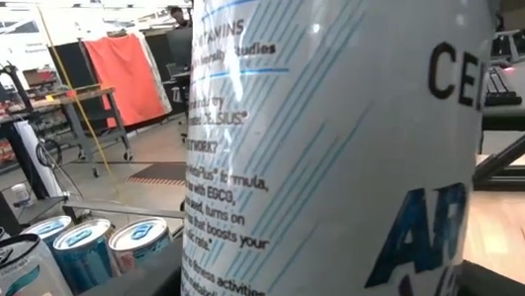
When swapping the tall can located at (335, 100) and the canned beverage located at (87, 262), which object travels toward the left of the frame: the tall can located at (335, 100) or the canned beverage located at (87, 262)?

the tall can

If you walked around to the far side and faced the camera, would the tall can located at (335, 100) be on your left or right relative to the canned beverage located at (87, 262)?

left

